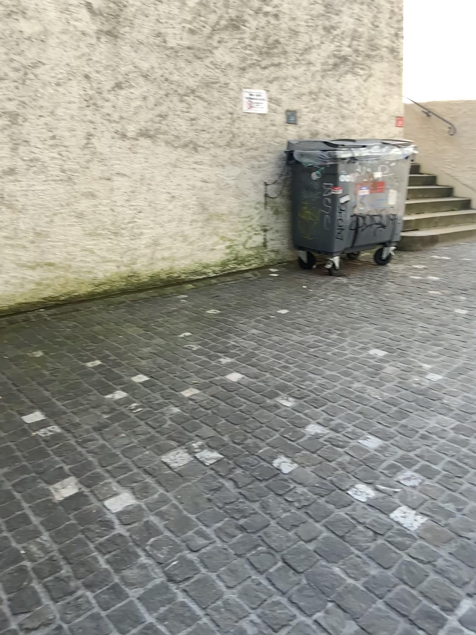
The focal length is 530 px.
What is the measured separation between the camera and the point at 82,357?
3432 mm

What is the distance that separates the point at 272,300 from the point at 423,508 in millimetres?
2797

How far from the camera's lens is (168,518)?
6.42 feet

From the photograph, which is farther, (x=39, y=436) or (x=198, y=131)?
(x=198, y=131)

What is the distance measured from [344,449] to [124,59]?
370 centimetres

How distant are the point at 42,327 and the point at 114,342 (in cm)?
72

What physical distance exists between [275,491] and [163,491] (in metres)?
0.45

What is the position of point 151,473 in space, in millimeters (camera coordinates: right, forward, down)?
(-370, 2227, 666)

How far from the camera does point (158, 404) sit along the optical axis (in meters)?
2.81

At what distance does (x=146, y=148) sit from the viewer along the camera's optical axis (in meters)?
4.67

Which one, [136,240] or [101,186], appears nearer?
[101,186]

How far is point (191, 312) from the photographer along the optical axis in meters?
4.30

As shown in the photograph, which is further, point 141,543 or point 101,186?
point 101,186

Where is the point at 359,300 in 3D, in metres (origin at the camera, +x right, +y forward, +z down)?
(1.05, 4.62, -0.14)

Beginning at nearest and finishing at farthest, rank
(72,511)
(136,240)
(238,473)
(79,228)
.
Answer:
(72,511)
(238,473)
(79,228)
(136,240)

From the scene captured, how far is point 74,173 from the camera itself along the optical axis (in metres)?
4.34

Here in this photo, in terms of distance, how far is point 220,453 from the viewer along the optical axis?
7.74 ft

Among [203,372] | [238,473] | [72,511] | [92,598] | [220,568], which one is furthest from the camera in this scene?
[203,372]

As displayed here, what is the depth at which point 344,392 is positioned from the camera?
2.92m

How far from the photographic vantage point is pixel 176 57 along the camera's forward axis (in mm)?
4699

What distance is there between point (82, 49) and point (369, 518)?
4027 millimetres

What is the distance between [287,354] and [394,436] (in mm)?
1093

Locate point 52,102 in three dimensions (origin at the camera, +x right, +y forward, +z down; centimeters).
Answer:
(-146, 413, -167)
